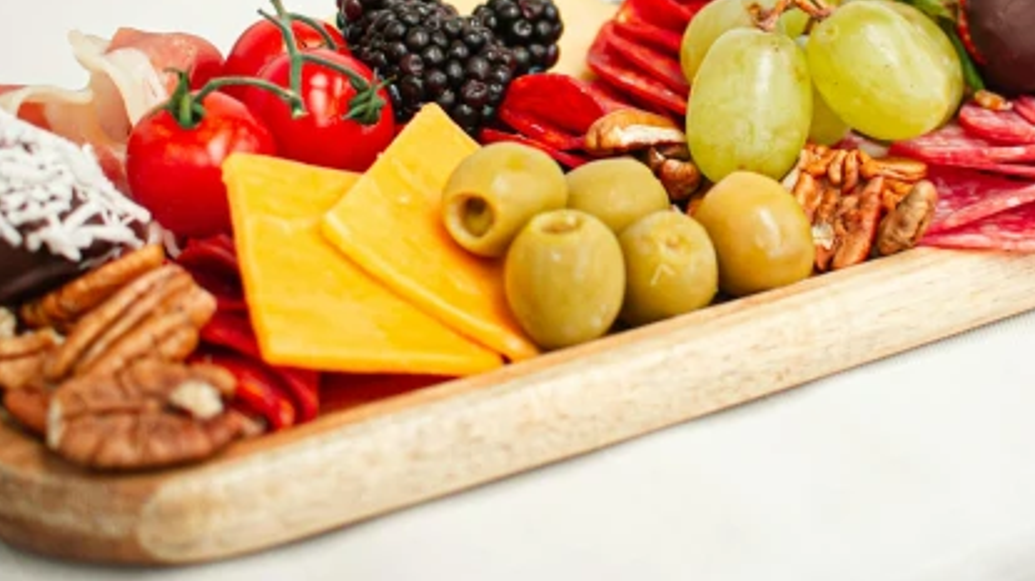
what depth is the food platter near 632,362 at
Give it in millimeters. No need to be exact. Reply in plain English. Answer: It's about 476 mm away.
